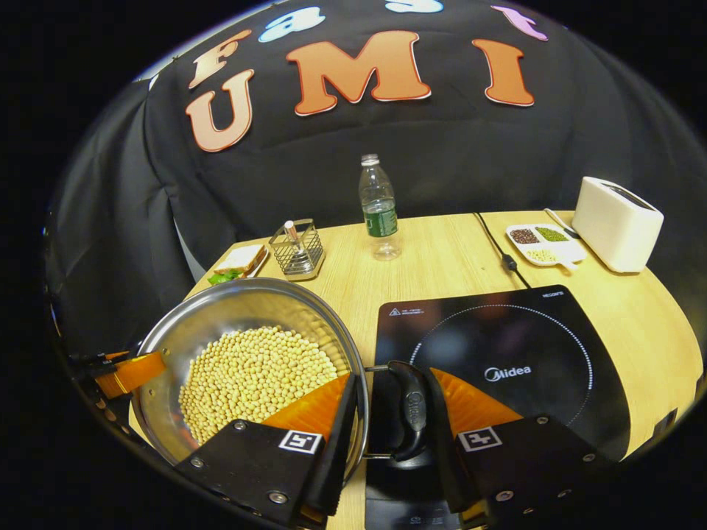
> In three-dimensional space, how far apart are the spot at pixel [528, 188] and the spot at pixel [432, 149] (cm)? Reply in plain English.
The vector from the spot at pixel [528, 188] to the spot at pixel [432, 149] has a length of 31.9 cm.
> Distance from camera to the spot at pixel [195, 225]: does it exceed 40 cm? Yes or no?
Yes
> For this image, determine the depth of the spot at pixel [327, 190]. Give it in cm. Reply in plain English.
Measured from the camera, the spot at pixel [327, 190] is 64.9 cm away.
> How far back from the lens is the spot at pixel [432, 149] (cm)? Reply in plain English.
The picture puts the spot at pixel [432, 149] at a depth of 52.3 cm.
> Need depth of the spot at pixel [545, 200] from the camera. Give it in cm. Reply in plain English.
In this image, the depth of the spot at pixel [545, 200] is roughly 52.5 cm.
